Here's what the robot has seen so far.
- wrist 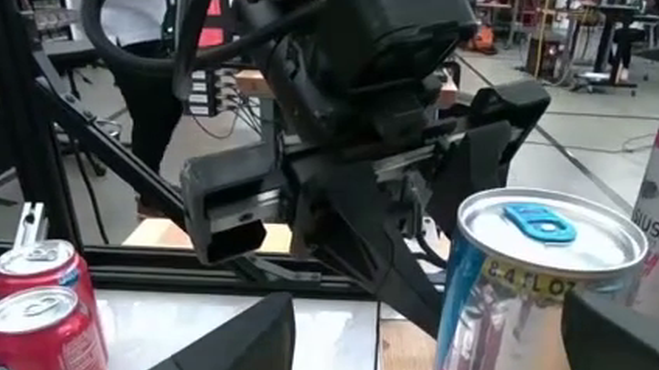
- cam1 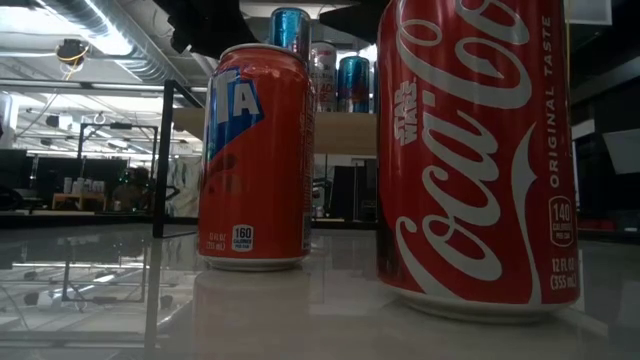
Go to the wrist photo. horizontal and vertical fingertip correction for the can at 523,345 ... Right by 0.03 m, down by 0.02 m
